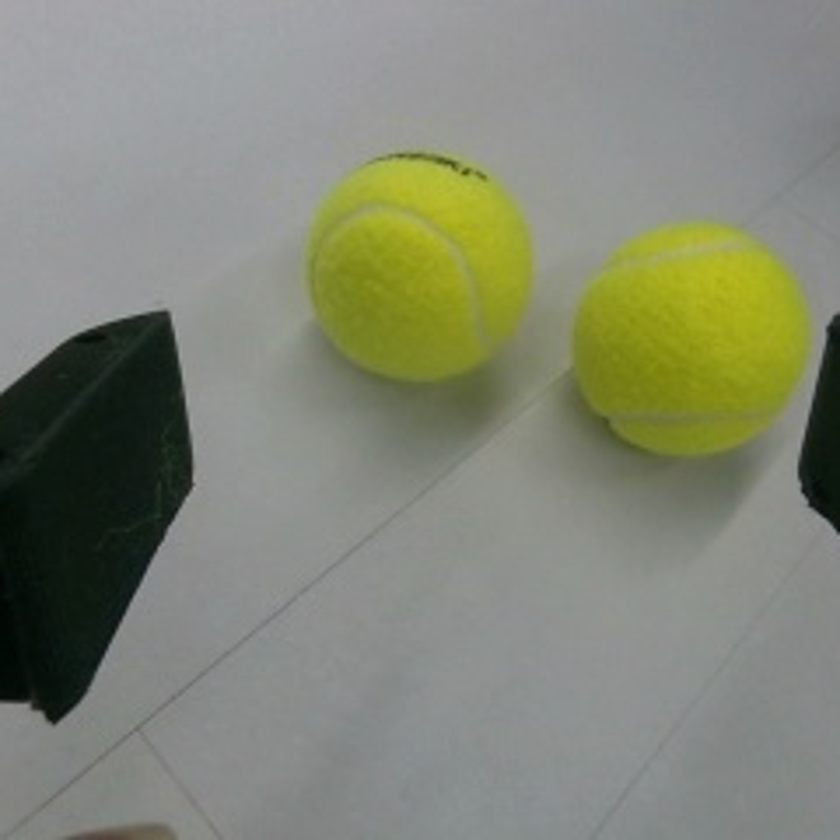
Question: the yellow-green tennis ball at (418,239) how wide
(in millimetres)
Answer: Approximately 60 millimetres.

